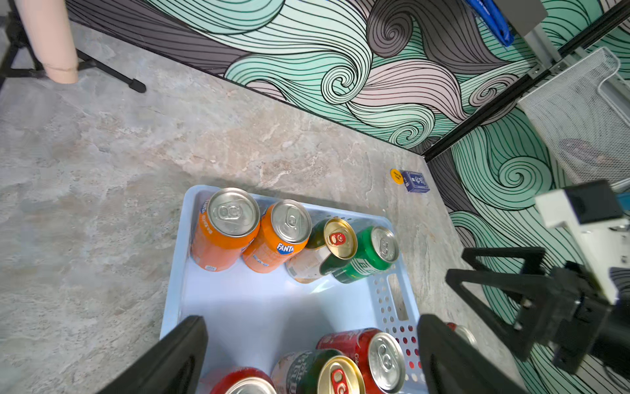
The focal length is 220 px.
Measured sideways from the fingers, the position of the orange cans seen at (224, 235) is 0.09 metres to the left.
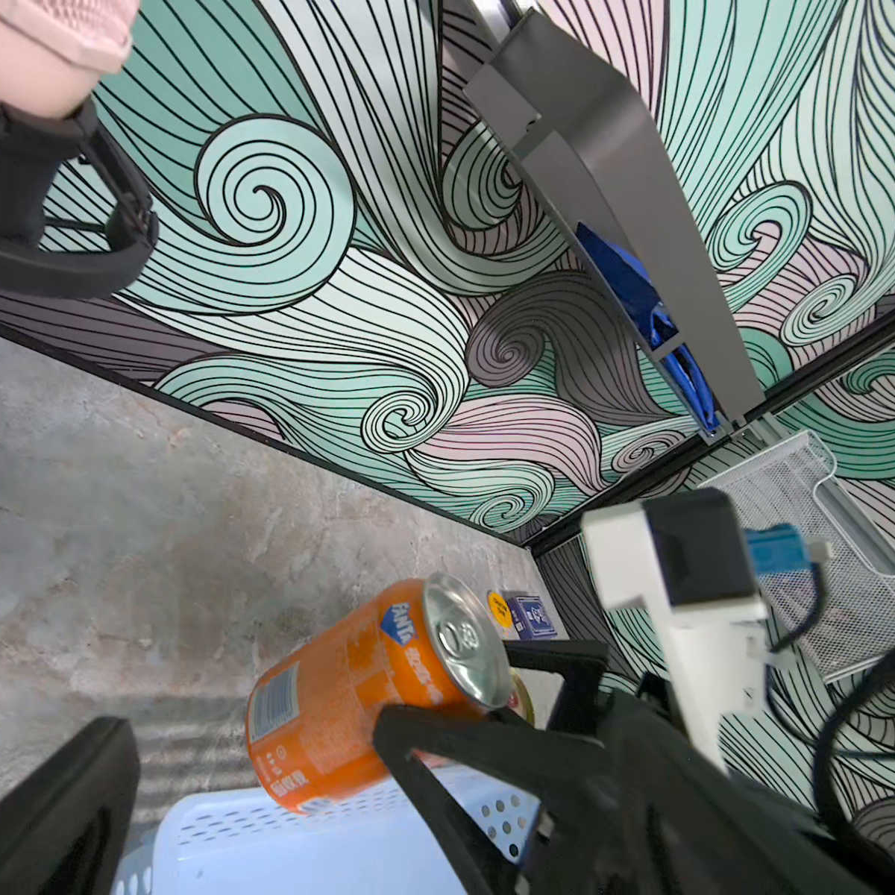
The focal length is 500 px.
Measured sideways from the fingers, the position of the orange can is 0.01 metres to the left.
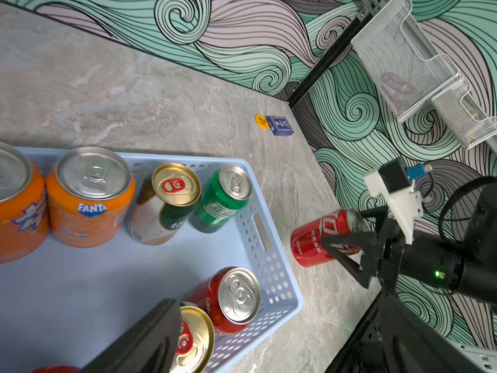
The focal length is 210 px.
Measured sideways from the fingers, the position of the gold-topped can seen at (192, 338) is 0.07 metres to the left.
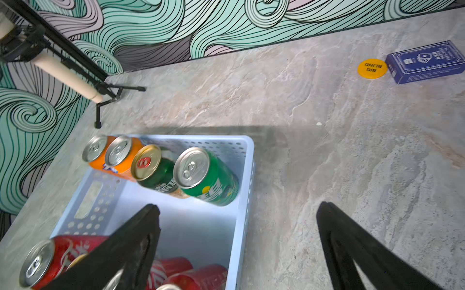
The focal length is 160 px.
Measured sideways from the fingers, the position of the green can seen at (208, 178) is 0.04 metres to the left.
